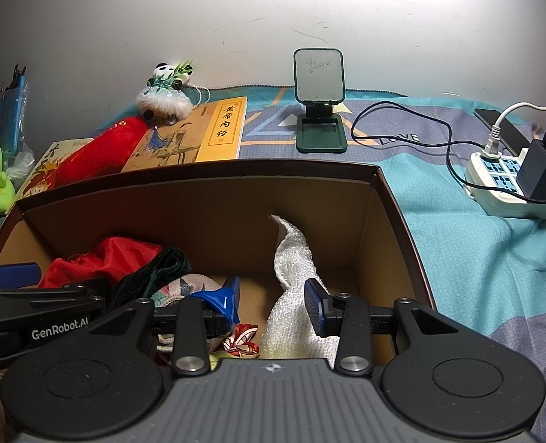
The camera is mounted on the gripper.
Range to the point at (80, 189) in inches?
The point at (80, 189) is at a depth of 7.5 in.
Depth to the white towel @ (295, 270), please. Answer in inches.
The z-distance from the camera to the white towel @ (295, 270) is 7.5 in.
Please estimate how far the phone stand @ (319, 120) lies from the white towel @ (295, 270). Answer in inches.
The straight-line distance between the phone stand @ (319, 120) and the white towel @ (295, 270) is 11.7 in.
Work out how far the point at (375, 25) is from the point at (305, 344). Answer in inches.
The distance from the point at (375, 25) to the point at (305, 344) is 18.7 in.
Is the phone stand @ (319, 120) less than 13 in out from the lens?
no
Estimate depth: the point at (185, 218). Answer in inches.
Seen from the camera, the point at (185, 218) lies at a depth of 8.2 in.
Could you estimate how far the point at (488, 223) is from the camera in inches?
Along the camera's viewing axis, the point at (488, 223) is 9.0 in out.
